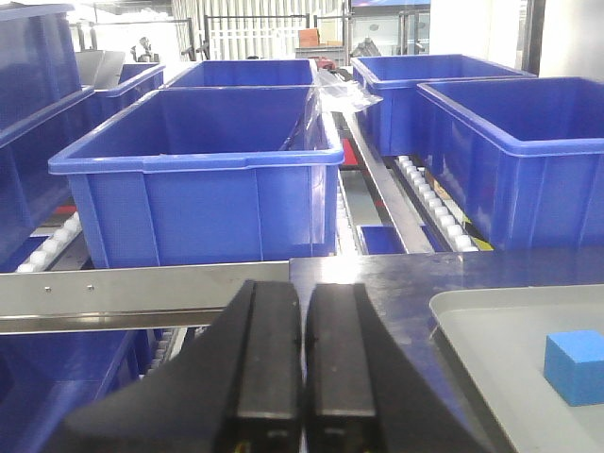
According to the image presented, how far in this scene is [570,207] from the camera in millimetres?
593

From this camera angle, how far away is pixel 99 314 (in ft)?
2.024

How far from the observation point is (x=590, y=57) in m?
1.168

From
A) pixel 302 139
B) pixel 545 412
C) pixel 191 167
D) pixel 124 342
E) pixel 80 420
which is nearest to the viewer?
pixel 80 420

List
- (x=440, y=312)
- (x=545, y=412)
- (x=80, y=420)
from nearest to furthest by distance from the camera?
1. (x=80, y=420)
2. (x=545, y=412)
3. (x=440, y=312)

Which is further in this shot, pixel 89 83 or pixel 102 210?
pixel 89 83

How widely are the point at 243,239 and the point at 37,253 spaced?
1.121ft

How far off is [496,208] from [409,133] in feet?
1.443

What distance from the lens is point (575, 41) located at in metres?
1.217

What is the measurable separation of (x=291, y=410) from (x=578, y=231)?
0.647 meters

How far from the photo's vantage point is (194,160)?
1.787 feet

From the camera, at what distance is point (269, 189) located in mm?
569

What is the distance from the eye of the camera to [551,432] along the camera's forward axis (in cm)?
29.3

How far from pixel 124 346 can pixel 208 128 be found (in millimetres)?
563

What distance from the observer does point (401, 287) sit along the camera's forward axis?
0.491m

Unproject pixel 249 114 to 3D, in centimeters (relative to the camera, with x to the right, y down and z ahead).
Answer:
(-8.7, -19.2, 98.0)

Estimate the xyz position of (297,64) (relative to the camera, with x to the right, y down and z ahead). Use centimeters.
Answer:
(2.0, -42.3, 140.0)

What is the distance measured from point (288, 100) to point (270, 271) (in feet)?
1.583

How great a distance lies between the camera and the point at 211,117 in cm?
98.3

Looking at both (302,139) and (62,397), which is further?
(62,397)

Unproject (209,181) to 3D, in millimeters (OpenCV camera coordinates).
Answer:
(-99, -29, 563)

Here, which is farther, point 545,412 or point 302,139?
point 302,139

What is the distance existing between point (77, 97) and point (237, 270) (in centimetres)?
53.3
